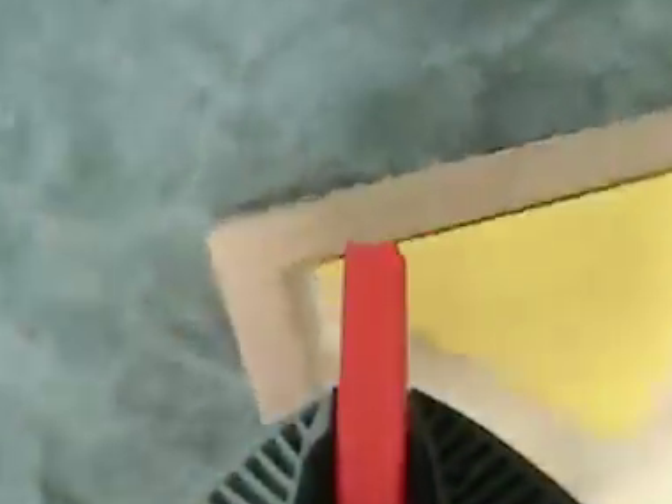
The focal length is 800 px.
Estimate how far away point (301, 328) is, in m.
0.137
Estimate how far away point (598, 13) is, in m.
0.135
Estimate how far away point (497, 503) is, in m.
0.101
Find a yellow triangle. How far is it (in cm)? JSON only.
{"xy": [582, 297], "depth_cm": 14.0}
